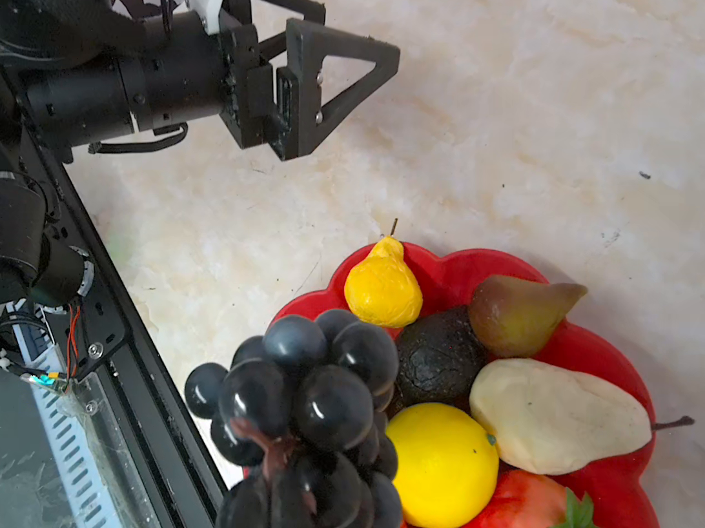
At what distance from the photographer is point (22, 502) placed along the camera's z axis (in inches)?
14.14

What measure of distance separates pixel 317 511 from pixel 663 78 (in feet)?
1.523

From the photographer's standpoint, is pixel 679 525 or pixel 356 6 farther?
pixel 356 6

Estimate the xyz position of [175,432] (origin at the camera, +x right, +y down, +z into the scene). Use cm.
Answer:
(-16.2, 14.3, 37.4)

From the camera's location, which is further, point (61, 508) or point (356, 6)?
point (356, 6)

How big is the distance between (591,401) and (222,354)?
0.276 m

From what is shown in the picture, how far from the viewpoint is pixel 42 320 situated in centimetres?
43.3

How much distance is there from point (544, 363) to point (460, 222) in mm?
136

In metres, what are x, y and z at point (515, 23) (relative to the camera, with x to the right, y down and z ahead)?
(0.155, -0.223, 0.463)

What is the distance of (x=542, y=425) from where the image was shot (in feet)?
0.914

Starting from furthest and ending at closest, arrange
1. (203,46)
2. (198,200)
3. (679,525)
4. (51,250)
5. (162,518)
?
1. (198,200)
2. (51,250)
3. (162,518)
4. (679,525)
5. (203,46)

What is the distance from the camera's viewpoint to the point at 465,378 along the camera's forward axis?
1.030 feet

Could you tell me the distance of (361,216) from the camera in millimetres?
416

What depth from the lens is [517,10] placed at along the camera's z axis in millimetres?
467

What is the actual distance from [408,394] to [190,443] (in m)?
0.195

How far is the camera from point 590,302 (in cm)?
36.9

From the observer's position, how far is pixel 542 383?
0.289 meters

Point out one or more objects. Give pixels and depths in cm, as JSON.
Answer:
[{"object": "fruit bowl", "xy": [633, 484], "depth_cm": 28.5}, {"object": "yellow pear", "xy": [381, 289], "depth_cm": 31.3}]
